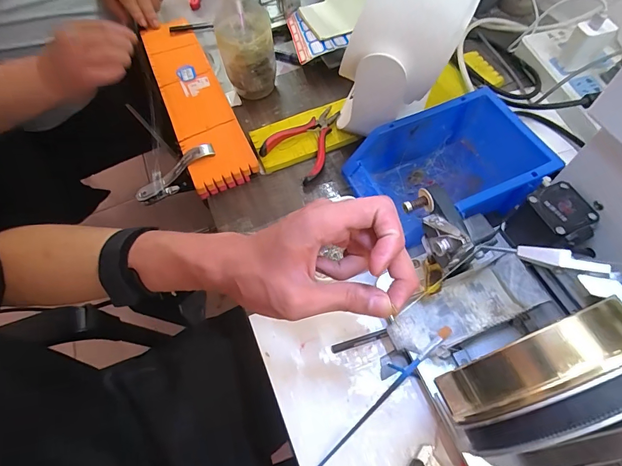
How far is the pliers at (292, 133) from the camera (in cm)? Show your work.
Opposite edges: (259, 156), (339, 112)
Real size parallel to the image plane ≈ 11.7 cm
Size in pixels = √((339 - 259)² + (156 - 112)²) = 91 px
Focal length ≈ 380 px
Depth = focal length × real size / size in pixels = 380 × 11.7 / 91 = 48.9 cm
